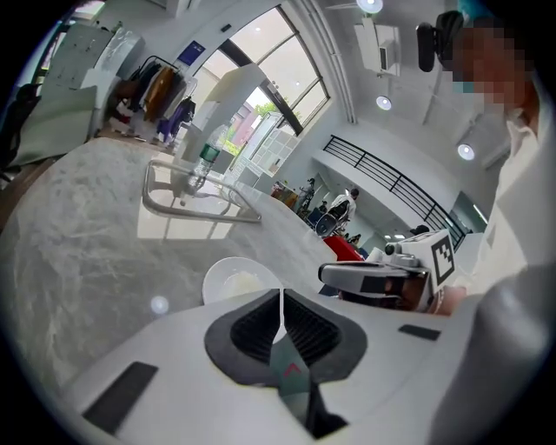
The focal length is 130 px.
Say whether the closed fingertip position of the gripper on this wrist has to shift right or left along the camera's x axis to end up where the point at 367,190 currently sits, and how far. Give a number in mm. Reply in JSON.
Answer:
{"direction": "right", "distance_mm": 2887}

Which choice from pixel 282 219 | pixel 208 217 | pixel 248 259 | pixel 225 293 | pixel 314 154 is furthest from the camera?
pixel 314 154

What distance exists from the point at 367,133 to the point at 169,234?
636.2cm

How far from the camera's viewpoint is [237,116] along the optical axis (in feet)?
10.037

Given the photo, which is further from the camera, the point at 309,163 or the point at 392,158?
the point at 309,163

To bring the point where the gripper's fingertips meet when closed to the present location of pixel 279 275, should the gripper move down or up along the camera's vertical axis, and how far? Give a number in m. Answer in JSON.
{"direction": "down", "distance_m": 0.072}

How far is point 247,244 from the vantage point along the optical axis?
0.310m

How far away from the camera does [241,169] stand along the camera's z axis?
3.054 metres

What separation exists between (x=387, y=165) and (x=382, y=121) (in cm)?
210.8

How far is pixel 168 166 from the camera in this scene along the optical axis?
1.074 feet

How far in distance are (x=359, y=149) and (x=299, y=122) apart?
2.473 meters

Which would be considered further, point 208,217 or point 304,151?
point 304,151

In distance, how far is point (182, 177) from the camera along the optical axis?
1.105 feet

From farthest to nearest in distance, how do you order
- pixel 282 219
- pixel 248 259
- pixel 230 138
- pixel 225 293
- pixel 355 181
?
pixel 355 181
pixel 230 138
pixel 282 219
pixel 248 259
pixel 225 293

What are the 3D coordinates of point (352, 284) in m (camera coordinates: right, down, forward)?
(0.085, 0.073, 0.133)

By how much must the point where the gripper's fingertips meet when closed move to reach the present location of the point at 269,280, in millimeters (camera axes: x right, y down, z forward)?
(-27, 60, 132)

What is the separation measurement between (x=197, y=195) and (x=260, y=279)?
28.3 centimetres

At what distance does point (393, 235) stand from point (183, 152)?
25.993ft

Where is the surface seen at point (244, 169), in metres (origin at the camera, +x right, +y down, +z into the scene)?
(-0.849, -1.295, 2.986)

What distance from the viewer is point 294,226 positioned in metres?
0.740

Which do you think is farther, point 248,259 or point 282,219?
point 282,219

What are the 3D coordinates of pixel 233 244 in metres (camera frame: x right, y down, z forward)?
(-0.102, 0.049, 0.276)

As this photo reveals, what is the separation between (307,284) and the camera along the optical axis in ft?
1.090

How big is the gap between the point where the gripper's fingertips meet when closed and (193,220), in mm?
240

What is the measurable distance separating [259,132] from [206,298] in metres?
4.528

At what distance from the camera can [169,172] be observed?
31.1cm

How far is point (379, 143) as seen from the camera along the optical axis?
376.7 centimetres
